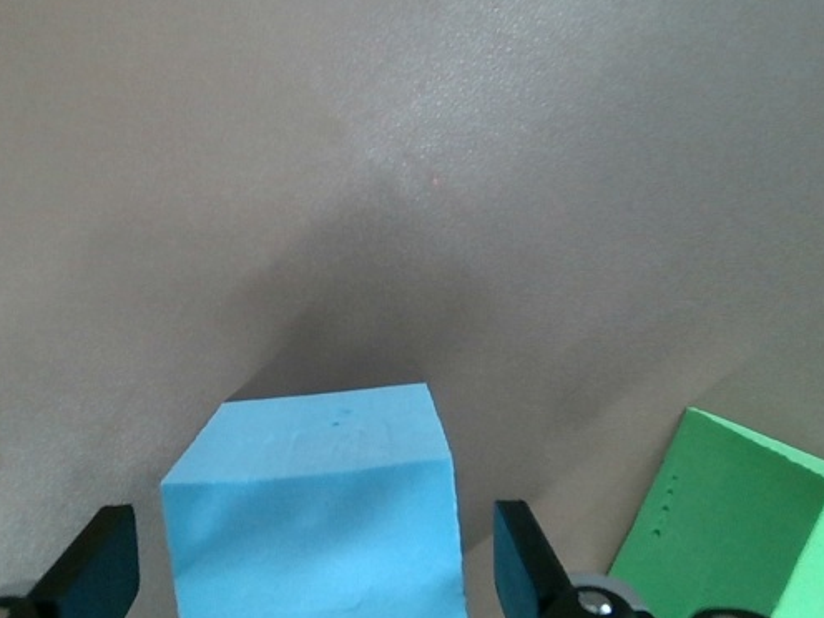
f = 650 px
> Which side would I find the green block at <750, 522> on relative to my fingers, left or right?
right
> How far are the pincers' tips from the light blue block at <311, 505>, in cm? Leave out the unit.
3.4
